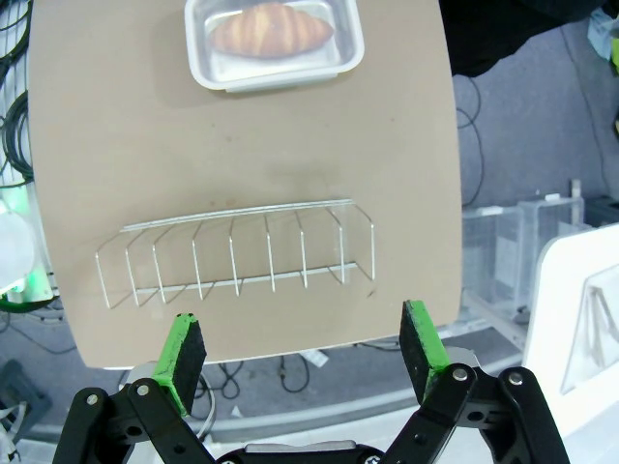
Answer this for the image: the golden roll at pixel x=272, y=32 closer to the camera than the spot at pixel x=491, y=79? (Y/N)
Y
